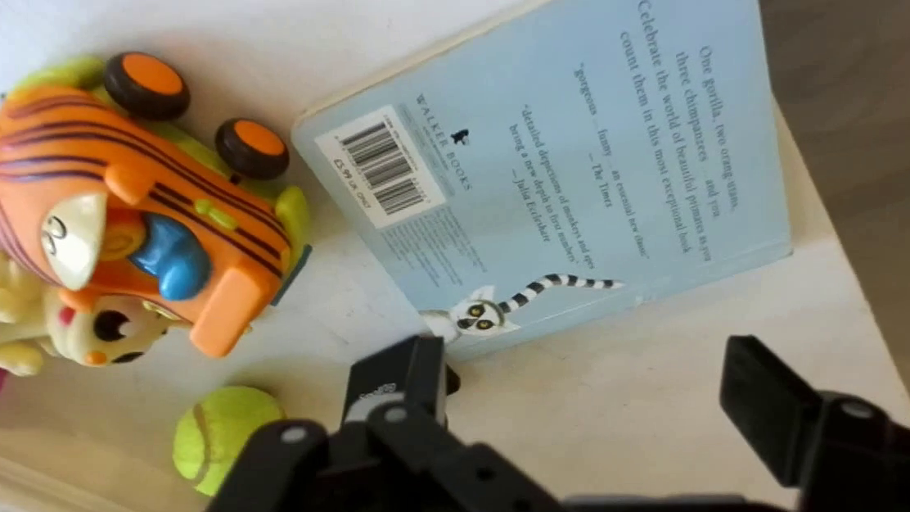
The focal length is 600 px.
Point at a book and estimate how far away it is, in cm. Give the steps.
Location: (547, 171)
Edges: (355, 228), (770, 94)
Apparent size = √((770 - 355)² + (228 - 94)²) = 436 px
Actual size ≈ 19.3 cm
Distance from the camera = focal length × actual size / apparent size = 600 × 19.3 / 436 = 26.6 cm
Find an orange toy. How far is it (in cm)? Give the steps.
Location: (100, 197)
Edges: (44, 279), (205, 160)
Apparent size = √((205 - 44)² + (279 - 160)²) = 200 px
Actual size ≈ 7.2 cm
Distance from the camera = focal length × actual size / apparent size = 600 × 7.2 / 200 = 21.6 cm
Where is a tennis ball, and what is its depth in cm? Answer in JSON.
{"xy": [216, 427], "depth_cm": 33.9}
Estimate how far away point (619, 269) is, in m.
0.314
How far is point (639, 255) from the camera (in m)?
0.307
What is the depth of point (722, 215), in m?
0.291
